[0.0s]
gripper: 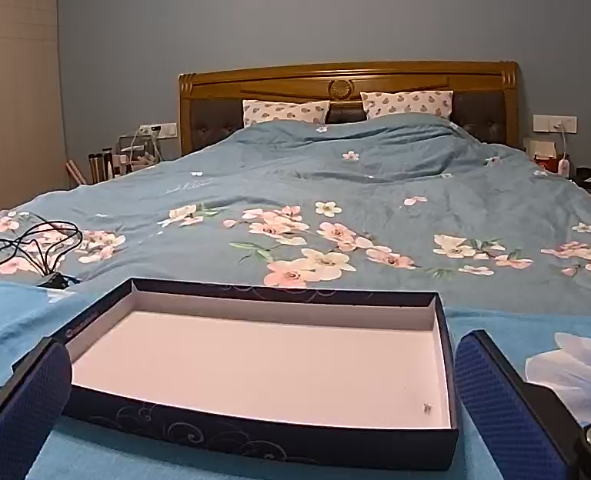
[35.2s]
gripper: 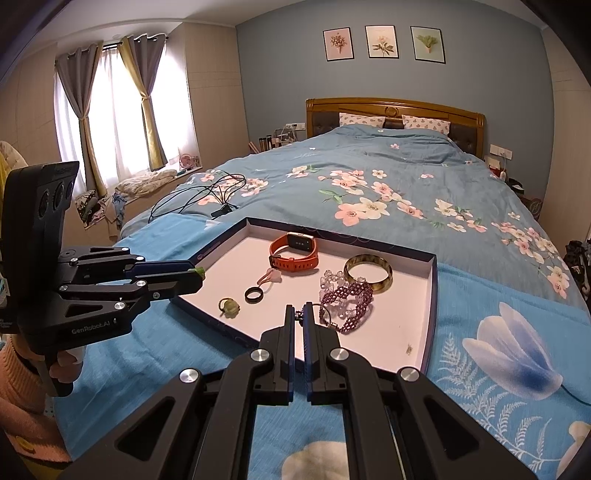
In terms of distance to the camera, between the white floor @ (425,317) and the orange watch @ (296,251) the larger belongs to the orange watch.
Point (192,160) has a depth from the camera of 7.4 feet.
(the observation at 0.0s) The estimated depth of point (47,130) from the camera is 8.8 feet.
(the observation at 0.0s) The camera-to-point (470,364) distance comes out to 0.3 feet.
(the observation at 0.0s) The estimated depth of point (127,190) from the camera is 4.6 feet.
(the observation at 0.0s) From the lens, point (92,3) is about 8.4 feet away.
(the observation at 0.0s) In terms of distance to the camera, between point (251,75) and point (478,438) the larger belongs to point (251,75).
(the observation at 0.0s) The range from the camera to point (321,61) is 7.7 feet.
